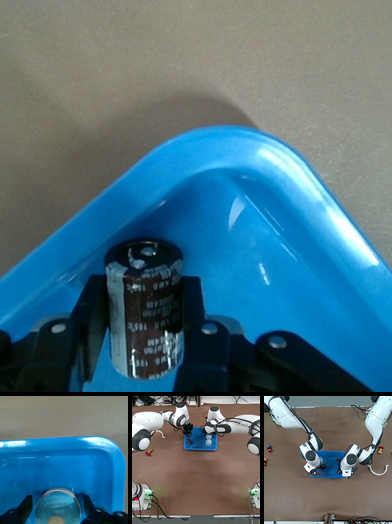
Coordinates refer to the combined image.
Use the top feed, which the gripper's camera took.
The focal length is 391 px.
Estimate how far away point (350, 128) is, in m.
0.151
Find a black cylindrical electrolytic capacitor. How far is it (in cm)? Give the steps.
Position in the image: (143, 321)
Edges: (143, 240), (148, 379)
Apparent size = √((148 − 143)² + (379 − 240)²) = 139 px
True size ≈ 5.1 cm
Depth = focal length × true size / apparent size = 391 × 5.1 / 139 = 14.3 cm
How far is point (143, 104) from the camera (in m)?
0.148
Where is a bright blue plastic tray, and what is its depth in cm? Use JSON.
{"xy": [317, 211], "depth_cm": 12.7}
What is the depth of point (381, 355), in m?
0.170
